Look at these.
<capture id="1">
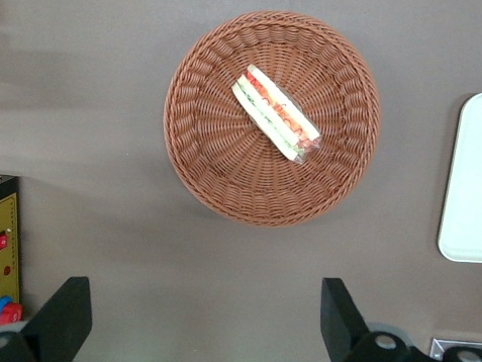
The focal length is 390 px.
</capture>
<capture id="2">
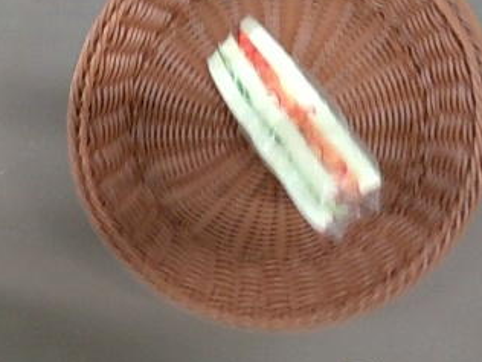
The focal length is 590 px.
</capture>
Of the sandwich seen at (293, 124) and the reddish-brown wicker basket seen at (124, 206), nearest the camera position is the sandwich.
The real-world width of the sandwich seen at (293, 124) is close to 5.2 centimetres.
